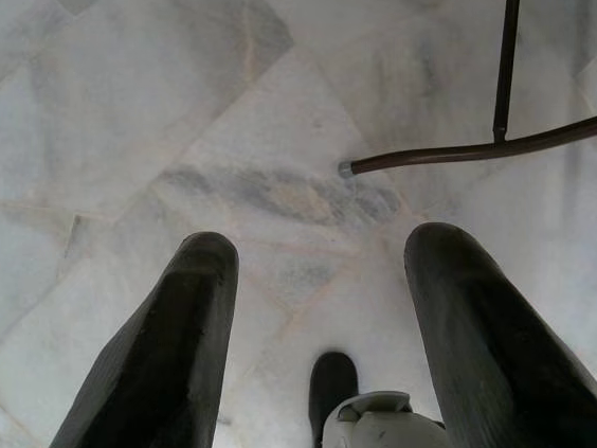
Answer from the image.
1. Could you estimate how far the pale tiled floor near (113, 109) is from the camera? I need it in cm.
Its depth is about 70.6 cm.
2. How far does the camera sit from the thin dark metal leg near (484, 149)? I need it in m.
0.537 m.
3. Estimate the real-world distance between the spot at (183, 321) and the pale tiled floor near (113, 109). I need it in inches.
That's roughly 28.8 in.
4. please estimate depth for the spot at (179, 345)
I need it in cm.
Around 6.1 cm.
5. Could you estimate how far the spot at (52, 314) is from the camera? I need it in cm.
63.5 cm from the camera.
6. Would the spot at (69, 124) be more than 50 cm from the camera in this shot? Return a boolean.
true
